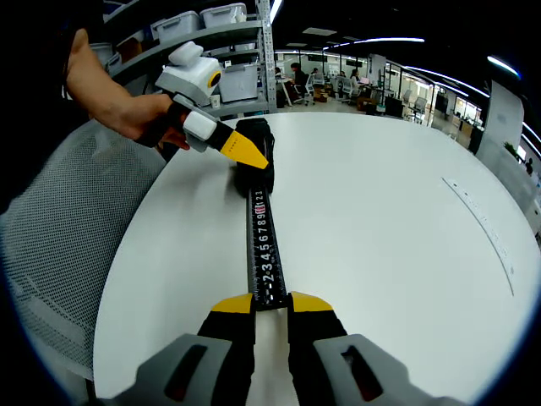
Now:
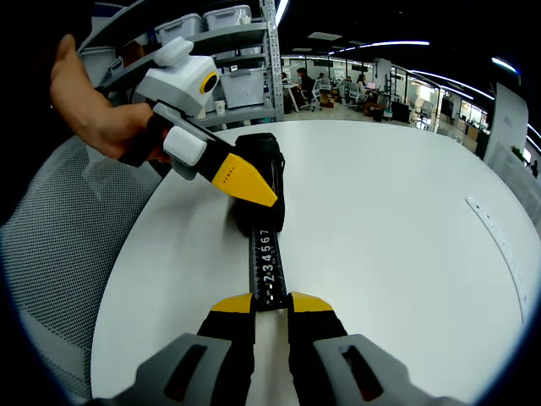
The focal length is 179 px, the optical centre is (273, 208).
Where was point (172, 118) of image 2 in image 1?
[189, 106]
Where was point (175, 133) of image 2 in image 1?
[193, 115]
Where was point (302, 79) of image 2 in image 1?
[295, 73]
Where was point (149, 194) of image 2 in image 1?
[154, 176]
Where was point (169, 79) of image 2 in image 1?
[184, 75]
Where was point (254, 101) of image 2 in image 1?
[247, 96]
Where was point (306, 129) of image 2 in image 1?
[296, 120]
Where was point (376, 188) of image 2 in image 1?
[355, 166]
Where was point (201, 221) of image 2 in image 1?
[205, 192]
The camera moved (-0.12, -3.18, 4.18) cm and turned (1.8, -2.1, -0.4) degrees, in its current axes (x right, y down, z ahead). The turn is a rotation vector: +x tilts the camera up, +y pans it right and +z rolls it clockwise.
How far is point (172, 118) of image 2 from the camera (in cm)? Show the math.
Same point in image 1: (189, 106)
Lens distortion: too large to triangulate
Depth ≈ 12.2 cm
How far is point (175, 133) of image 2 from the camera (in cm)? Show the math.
Same point in image 1: (193, 115)
Lens distortion: too large to triangulate
Depth ≈ 11.6 cm
